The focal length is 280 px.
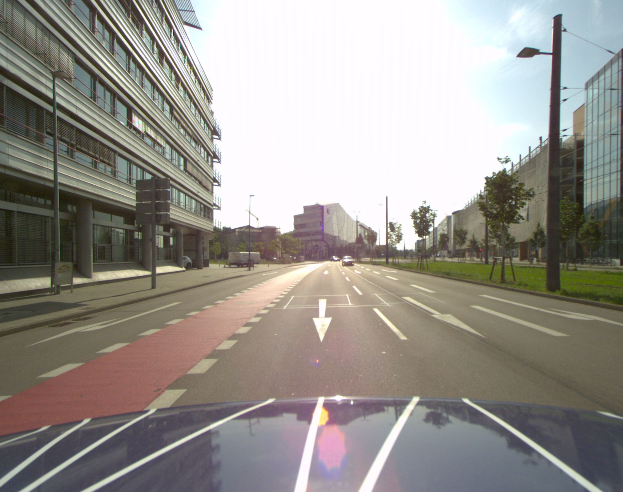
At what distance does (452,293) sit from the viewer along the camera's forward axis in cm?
1104

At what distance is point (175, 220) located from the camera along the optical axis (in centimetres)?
2374

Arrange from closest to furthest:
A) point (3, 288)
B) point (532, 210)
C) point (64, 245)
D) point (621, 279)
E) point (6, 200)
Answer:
point (3, 288), point (6, 200), point (64, 245), point (621, 279), point (532, 210)

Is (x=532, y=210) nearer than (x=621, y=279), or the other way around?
(x=621, y=279)

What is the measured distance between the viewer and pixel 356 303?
9444 millimetres

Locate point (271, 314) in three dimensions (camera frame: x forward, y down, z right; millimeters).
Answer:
(8243, 2030, -1151)

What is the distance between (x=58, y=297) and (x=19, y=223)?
351 cm

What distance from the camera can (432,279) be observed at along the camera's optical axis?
17.2 m

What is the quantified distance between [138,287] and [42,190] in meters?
5.64

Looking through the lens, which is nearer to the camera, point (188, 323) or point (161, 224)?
point (188, 323)

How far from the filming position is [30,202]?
40.5ft

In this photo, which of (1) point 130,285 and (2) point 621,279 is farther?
(2) point 621,279

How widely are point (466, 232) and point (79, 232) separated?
48.0m

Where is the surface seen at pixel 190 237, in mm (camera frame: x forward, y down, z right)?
(37474, -1051, -15758)

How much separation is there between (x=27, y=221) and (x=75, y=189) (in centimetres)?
213

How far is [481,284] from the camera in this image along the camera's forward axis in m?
12.8

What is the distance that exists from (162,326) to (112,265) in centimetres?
1269

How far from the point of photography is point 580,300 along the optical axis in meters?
8.30

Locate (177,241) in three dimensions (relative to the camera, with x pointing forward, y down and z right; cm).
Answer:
(2611, -38, -1216)

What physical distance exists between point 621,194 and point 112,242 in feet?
192

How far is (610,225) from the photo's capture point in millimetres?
38606

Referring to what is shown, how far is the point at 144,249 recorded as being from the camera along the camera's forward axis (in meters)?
20.1

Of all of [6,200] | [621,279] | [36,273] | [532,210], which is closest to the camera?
[6,200]
